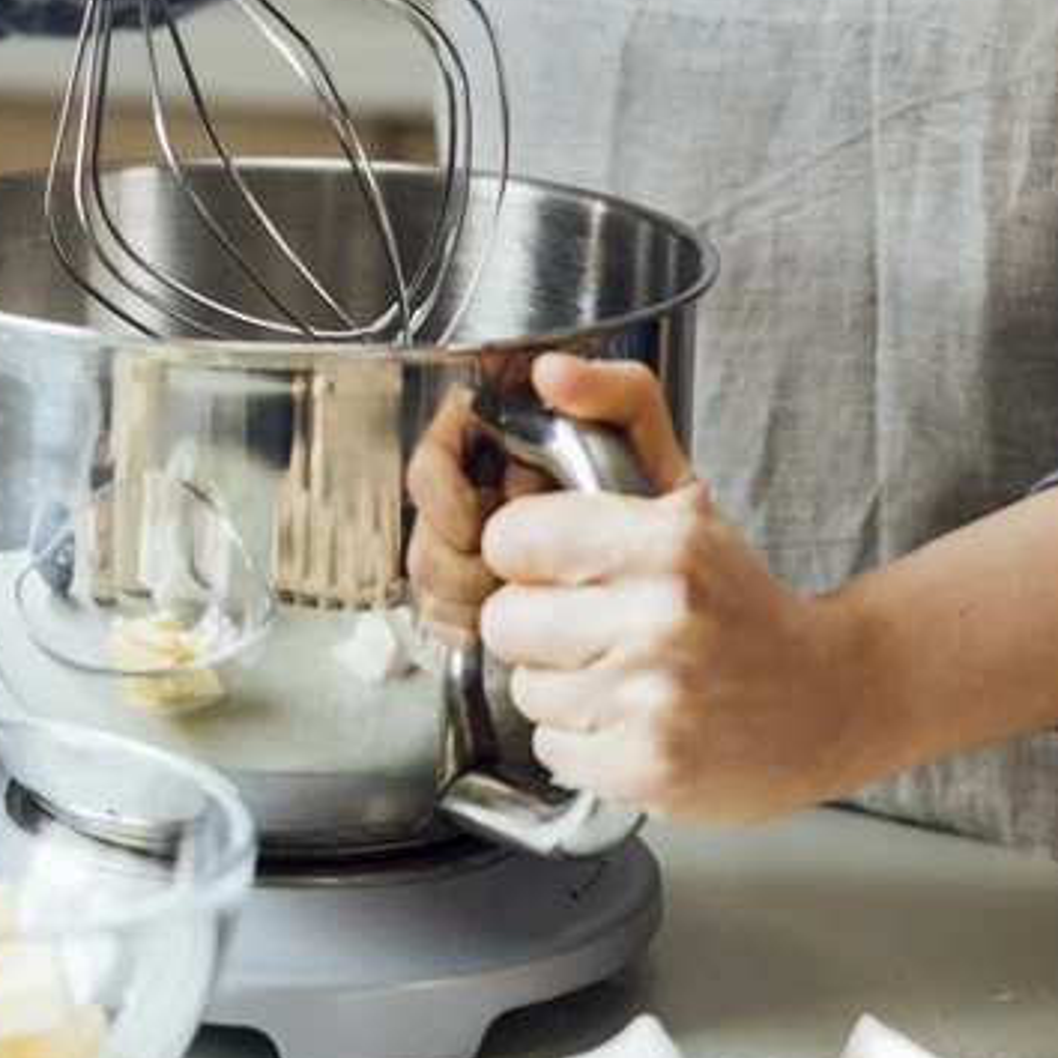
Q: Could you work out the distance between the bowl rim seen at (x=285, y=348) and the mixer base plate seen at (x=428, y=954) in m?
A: 0.18
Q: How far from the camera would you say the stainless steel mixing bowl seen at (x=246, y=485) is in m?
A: 1.22
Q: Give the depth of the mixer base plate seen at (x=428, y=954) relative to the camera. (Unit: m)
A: 1.28
